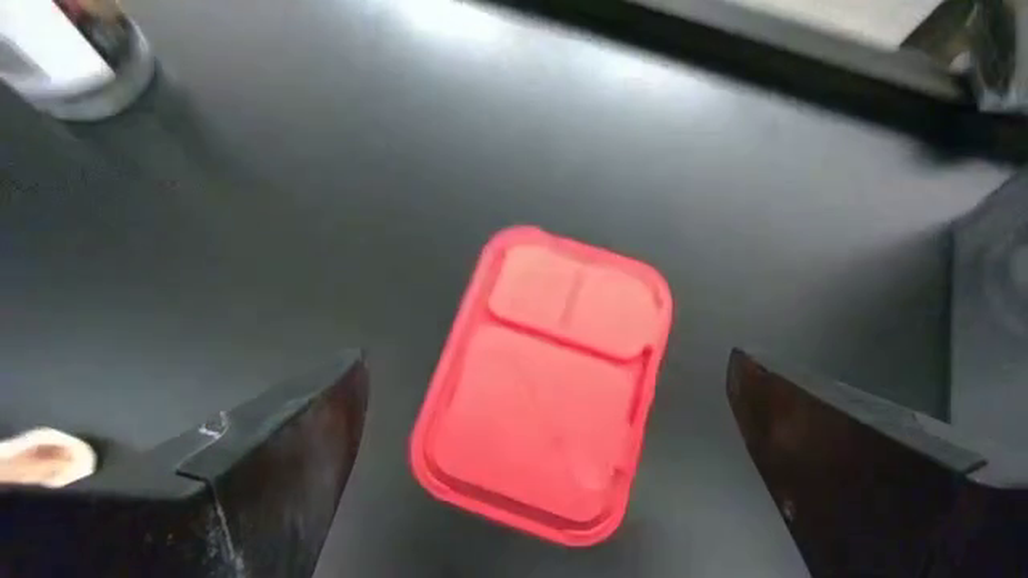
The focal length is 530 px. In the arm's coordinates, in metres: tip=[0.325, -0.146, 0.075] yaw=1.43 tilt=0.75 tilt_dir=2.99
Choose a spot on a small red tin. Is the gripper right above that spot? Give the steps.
Small red tin: at (543, 381)
Spot straight below the gripper: (557, 381)
Offset right in the picture: about -0.003 m
Offset up in the picture: about 0.001 m
Picture right, in the arm's axes = (cos(yaw), sin(yaw)) = (cos(1.43), sin(1.43)) = (0.140, 0.990)
Picture up, in the arm's axes = (-sin(yaw), cos(yaw)) = (-0.990, 0.140)
Move = offset right * picture right + offset up * picture up = -0.003 * (0.140, 0.990) + 0.001 * (-0.990, 0.140) = (-0.001, -0.003) m
Goal = tip + move = (0.325, -0.146) + (-0.001, -0.003) = (0.324, -0.149) m
Length of the move = sqrt((-0.001)^2 + (-0.003)^2) = 0.003 m
Lined up (within 0.02 m)? 0.003 < 0.02, so yes
